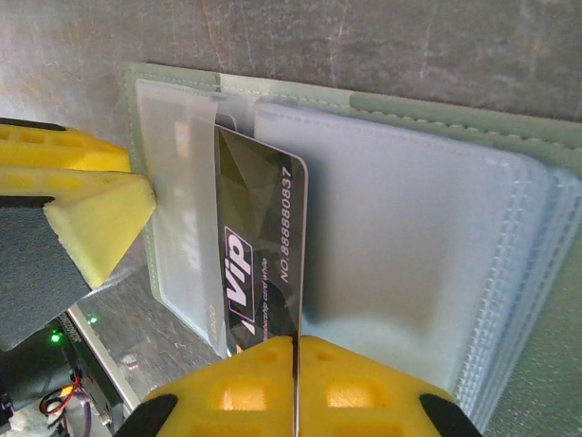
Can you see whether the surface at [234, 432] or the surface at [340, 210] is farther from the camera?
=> the surface at [340, 210]
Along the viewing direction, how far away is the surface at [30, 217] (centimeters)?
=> 10.4 cm
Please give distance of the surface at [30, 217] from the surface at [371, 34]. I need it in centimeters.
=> 10.1 cm
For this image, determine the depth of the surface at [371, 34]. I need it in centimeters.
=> 7.2 cm
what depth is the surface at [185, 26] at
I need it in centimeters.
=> 11.1 cm
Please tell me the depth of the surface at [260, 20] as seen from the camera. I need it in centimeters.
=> 9.0 cm
